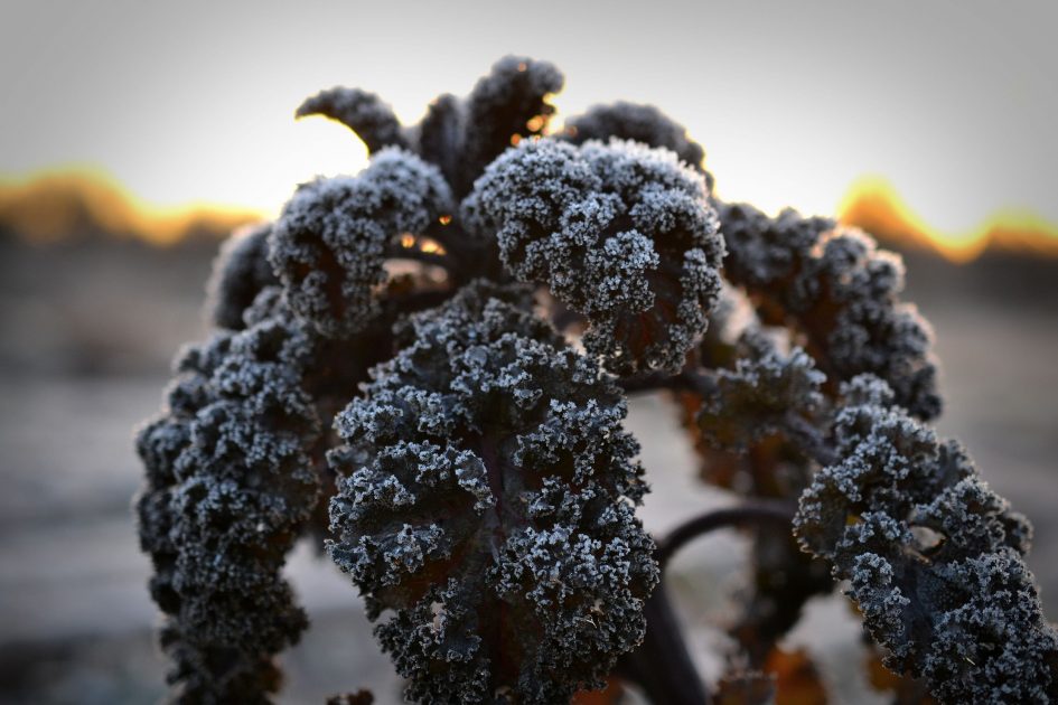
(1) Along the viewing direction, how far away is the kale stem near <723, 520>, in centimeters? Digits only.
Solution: 50.4
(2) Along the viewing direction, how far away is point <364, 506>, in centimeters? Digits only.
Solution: 35.7
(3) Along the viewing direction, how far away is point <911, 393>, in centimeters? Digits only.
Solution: 44.9
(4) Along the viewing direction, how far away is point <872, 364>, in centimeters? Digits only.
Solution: 44.5
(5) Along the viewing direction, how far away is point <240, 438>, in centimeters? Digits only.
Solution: 39.5
